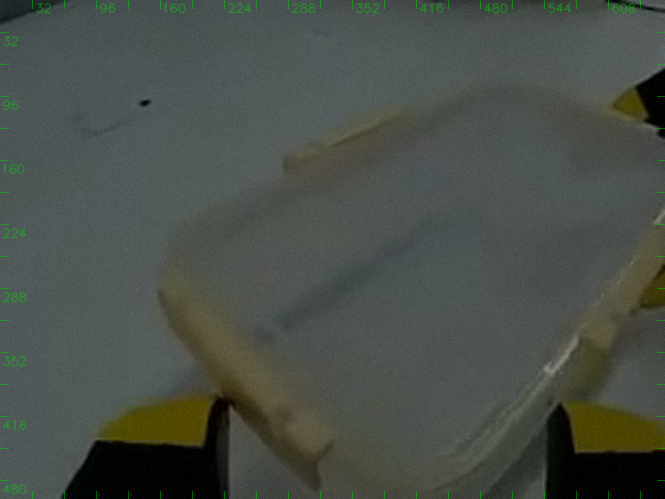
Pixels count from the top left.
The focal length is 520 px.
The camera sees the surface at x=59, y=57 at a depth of 510 millimeters.
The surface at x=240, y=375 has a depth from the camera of 114 millimeters.
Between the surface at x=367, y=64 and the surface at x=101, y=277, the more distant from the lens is the surface at x=367, y=64.
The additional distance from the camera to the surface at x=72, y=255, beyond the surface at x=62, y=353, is 49 millimeters.
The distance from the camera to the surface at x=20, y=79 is 468 millimeters.
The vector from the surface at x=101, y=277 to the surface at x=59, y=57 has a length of 408 millimeters.
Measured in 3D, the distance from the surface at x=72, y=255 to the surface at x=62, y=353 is 67 millimeters.
